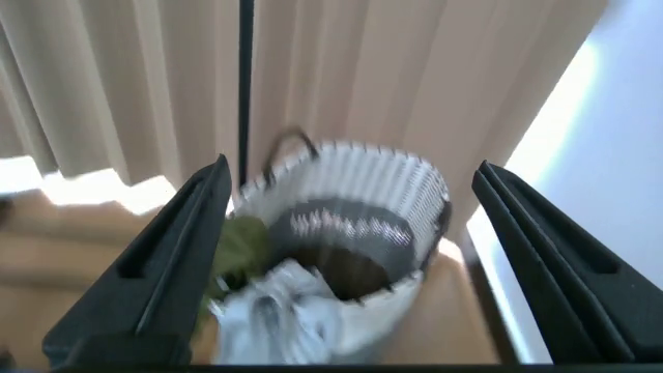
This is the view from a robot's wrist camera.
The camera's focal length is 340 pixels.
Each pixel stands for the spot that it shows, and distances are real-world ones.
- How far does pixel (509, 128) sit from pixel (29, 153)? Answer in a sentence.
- Pixel (29, 153) and pixel (509, 128) sit about 1.377 m from each other.
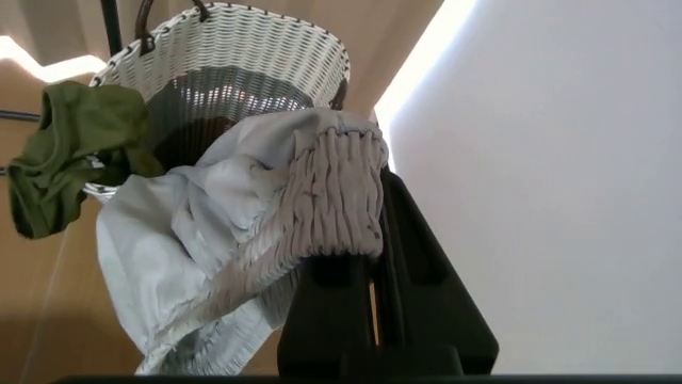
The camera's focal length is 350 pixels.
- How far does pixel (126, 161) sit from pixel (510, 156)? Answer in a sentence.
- Pixel (510, 156) and pixel (126, 161) sit about 0.684 m from each other.
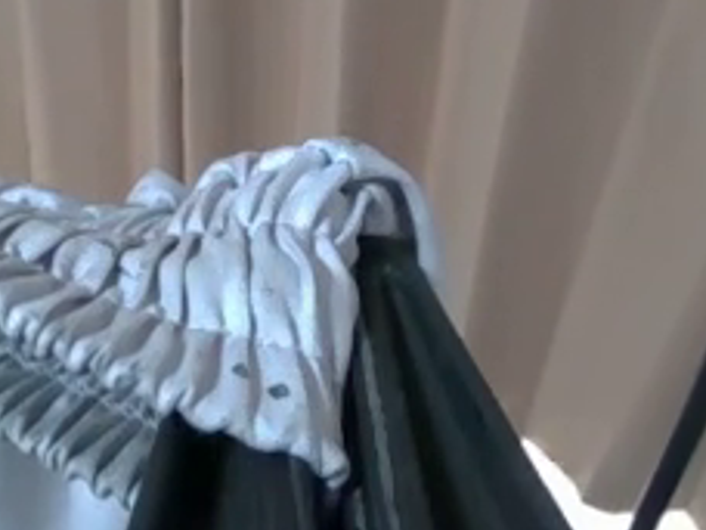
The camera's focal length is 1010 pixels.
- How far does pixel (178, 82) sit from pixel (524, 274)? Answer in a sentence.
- Pixel (524, 274) and pixel (178, 82) sit about 0.436 m from each other.
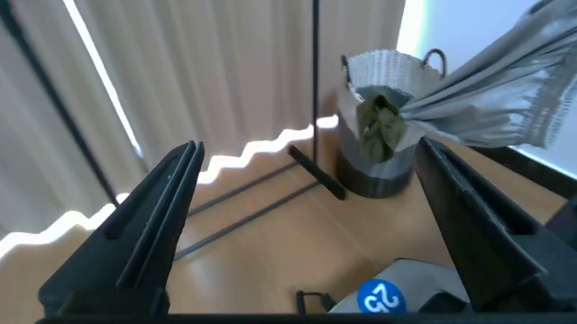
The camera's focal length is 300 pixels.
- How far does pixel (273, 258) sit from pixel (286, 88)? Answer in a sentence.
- Pixel (286, 88) and pixel (273, 258) sit about 0.746 m from each other.
